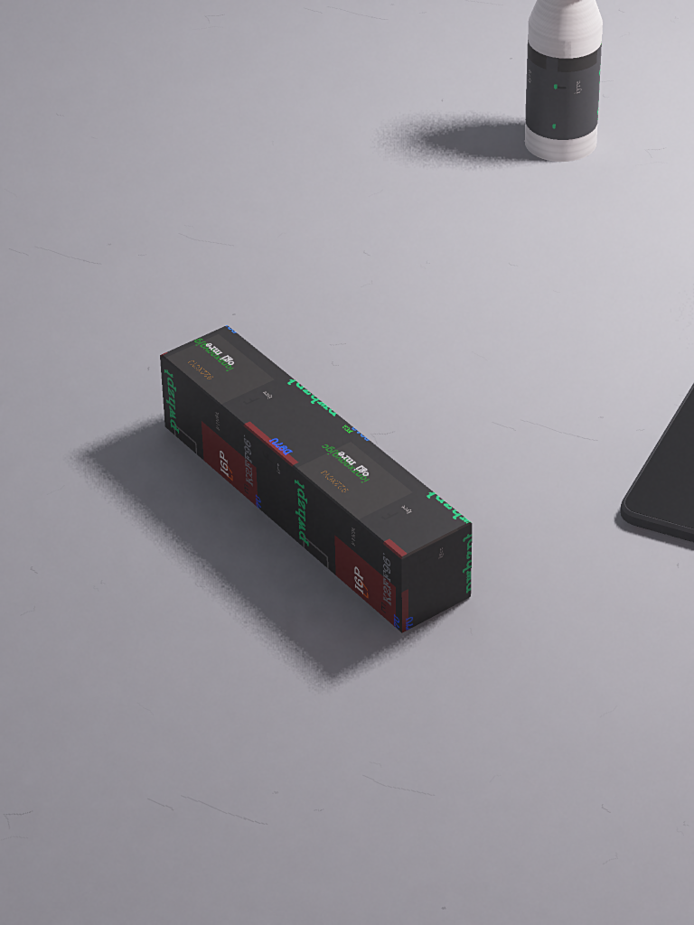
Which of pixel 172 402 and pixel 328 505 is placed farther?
pixel 172 402

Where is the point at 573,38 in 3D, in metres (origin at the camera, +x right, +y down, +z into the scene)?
(0.128, -0.239, 1.551)

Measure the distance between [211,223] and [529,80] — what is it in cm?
20.2

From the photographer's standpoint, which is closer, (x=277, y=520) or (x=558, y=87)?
(x=277, y=520)

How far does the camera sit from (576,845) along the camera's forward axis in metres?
1.185

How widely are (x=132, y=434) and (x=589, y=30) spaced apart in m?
0.367

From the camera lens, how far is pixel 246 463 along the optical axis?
1.353 metres

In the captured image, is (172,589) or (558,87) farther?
(558,87)

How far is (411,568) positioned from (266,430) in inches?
4.54

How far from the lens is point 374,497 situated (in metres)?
1.294

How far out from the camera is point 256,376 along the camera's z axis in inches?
53.87

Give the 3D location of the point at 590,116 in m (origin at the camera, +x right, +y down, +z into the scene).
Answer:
(0.141, -0.200, 1.591)

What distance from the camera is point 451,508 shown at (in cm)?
128.7

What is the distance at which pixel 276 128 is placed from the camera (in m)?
1.635

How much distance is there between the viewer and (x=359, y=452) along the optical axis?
132.0cm

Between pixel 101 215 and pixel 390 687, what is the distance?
42.2 cm

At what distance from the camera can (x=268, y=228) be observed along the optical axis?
1553mm

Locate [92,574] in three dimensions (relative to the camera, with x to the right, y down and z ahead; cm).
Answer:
(-12.3, 5.4, 132.7)

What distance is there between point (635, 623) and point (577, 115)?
401 millimetres

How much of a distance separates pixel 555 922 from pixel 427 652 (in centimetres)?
17.3

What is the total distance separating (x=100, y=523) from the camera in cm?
135.6

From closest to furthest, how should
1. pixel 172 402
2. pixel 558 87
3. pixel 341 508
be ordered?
pixel 341 508, pixel 172 402, pixel 558 87

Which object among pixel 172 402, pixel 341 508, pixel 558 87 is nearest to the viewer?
pixel 341 508
